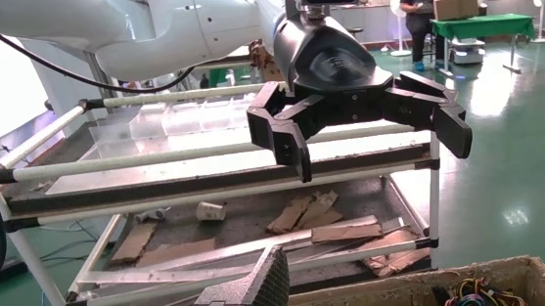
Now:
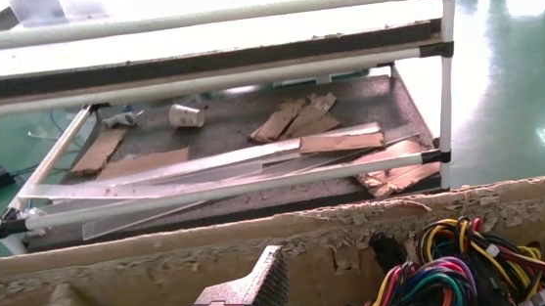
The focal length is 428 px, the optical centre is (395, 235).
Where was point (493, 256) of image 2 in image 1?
[491, 295]
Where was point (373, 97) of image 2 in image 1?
[368, 194]
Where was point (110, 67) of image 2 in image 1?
[182, 181]
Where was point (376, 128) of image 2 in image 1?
[373, 220]
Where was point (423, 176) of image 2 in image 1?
[416, 259]
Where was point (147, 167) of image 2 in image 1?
[180, 255]
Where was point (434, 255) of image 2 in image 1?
[463, 294]
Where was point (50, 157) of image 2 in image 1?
[97, 248]
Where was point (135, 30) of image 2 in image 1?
[205, 154]
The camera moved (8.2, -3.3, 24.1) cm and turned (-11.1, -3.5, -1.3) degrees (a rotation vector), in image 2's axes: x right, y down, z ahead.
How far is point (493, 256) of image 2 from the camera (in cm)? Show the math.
In image 1: (491, 295)
Lens distortion: small
Without the rotation = (491, 295) rotated by (11.1, 3.5, 1.3) degrees = (518, 214)
Parallax in y = 214 - 256 = -42 px
Pixels from centre = 214 - 235 = -21 px
Depth = (focal length × move down - pixels from centre × move ahead) / parallax = (428 × (-3.3) - (-21) × 24.1) / (-42) = (-1412.4 - (-506.1)) / (-42) = -906.3 / (-42) = 21.6 cm
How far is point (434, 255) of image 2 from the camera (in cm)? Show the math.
In image 1: (463, 294)
Lens distortion: small
Without the rotation = (463, 294) rotated by (11.1, 3.5, 1.3) degrees = (489, 213)
Parallax in x = 489 - 434 = 55 px
Pixels from centre = 489 - 395 = 94 px
Depth = (focal length × move right - pixels from centre × move ahead) / parallax = (428 × 8.2 - 94 × 24.1) / 55 = (3509.6 - 2265.4) / 55 = 1244.2 / 55 = 22.6 cm
